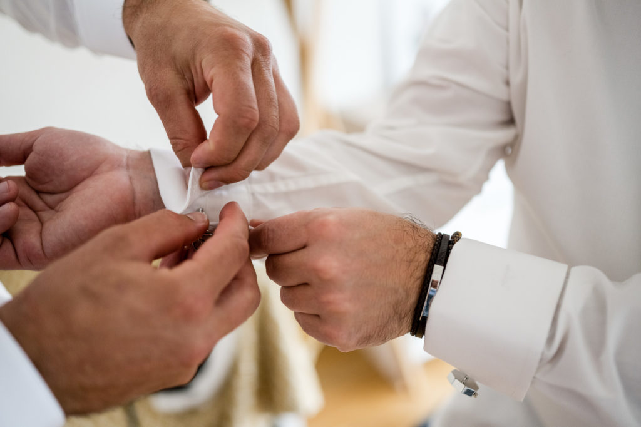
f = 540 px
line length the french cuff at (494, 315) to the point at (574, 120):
18.3 cm.
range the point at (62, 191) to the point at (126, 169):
4.8 cm.
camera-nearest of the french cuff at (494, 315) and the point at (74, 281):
The point at (74, 281).
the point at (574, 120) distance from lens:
42.0 cm.
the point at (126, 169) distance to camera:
41.6 cm.
